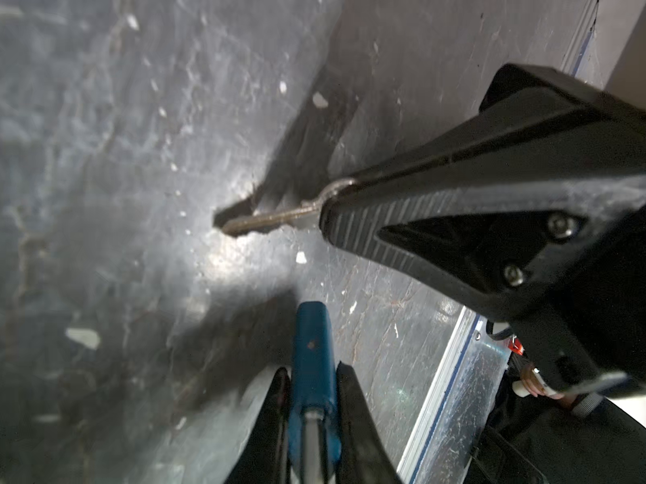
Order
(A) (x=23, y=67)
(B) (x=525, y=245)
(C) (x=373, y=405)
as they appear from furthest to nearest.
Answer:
(C) (x=373, y=405) → (B) (x=525, y=245) → (A) (x=23, y=67)

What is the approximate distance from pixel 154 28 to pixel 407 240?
0.084 metres

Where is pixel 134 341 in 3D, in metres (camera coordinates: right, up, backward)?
(-0.046, -0.023, -0.066)

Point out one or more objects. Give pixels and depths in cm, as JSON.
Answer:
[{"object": "key", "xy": [264, 220], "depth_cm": 8.3}, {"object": "bench", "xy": [95, 167], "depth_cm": 5.2}]

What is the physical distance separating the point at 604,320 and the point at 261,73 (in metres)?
0.122

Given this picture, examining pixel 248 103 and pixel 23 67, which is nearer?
pixel 23 67

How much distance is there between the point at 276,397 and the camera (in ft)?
0.237

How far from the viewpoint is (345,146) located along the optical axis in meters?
0.099

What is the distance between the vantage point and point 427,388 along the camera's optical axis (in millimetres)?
263

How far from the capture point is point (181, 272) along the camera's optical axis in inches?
2.73

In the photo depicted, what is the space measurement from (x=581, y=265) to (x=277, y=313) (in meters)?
0.095

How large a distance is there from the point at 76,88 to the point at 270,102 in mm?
42

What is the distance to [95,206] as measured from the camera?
0.175 feet

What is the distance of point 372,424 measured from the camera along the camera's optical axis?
0.067 m

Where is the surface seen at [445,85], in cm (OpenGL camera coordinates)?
(6.3, 7.6, -13.9)

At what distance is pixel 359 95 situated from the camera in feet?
0.318

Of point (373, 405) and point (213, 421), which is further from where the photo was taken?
point (373, 405)

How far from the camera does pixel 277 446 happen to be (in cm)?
6.0
